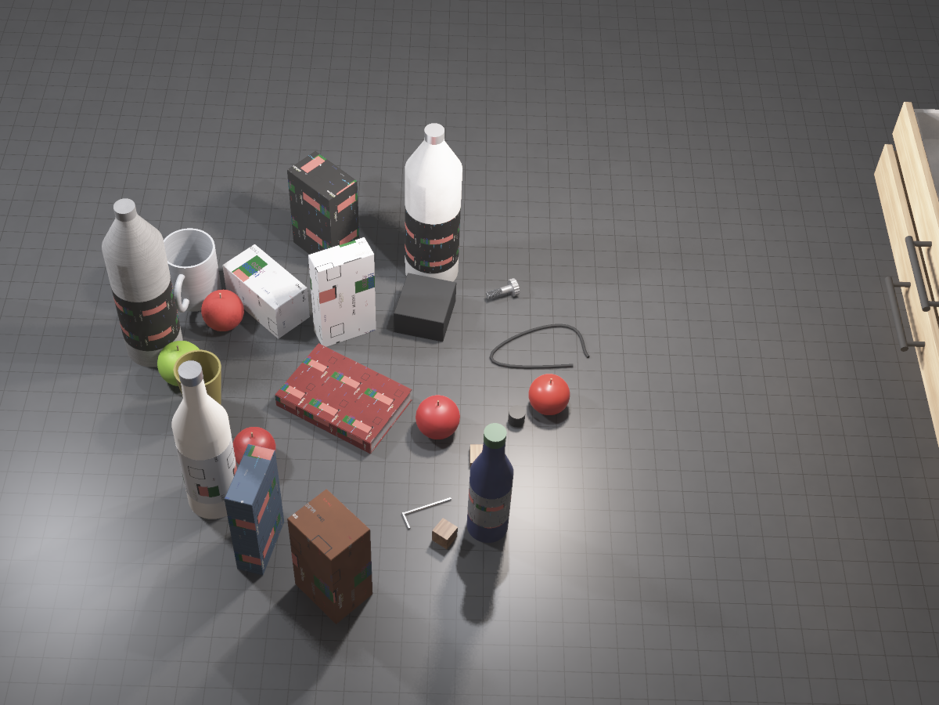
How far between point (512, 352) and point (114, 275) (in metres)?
0.624

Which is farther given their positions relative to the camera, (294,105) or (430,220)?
(294,105)

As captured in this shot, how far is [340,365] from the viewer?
218.3cm

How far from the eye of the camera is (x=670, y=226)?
243.1 centimetres

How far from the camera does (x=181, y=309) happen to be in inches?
87.35

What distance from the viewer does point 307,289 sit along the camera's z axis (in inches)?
87.50

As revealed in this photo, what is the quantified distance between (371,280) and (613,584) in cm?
58.9

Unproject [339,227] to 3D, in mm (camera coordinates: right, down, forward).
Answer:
(-208, -201, 2275)

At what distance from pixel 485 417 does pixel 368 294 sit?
10.36 inches

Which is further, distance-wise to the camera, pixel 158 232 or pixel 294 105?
pixel 294 105

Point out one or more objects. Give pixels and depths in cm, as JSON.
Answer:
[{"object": "box", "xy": [267, 291], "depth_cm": 221.2}]

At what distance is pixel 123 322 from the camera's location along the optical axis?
7.008ft

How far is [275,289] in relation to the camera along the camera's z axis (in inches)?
87.20

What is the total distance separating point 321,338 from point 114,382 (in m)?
0.325

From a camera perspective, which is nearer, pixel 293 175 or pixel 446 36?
pixel 293 175

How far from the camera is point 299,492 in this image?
6.787 feet

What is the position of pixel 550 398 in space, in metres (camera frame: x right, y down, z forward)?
(0.122, 0.069, 2.129)

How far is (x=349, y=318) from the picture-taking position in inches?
87.08
